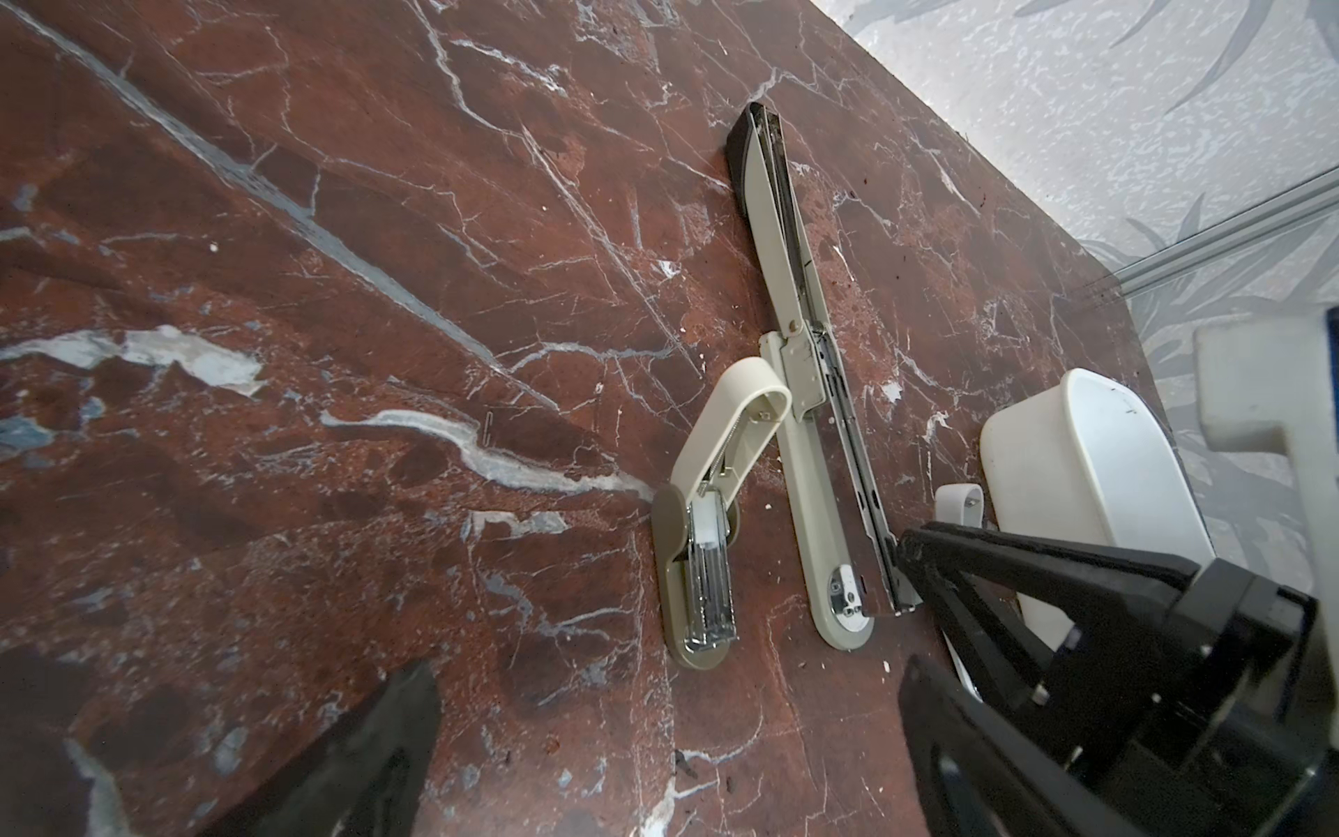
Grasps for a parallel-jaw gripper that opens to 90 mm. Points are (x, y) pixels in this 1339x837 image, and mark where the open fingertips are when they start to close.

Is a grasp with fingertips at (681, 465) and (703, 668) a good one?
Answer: No

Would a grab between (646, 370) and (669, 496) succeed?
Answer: No

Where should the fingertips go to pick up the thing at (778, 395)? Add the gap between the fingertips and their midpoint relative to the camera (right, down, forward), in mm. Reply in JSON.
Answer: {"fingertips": [[626, 552], [754, 543]], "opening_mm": 62, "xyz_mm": [11, 50, 191]}

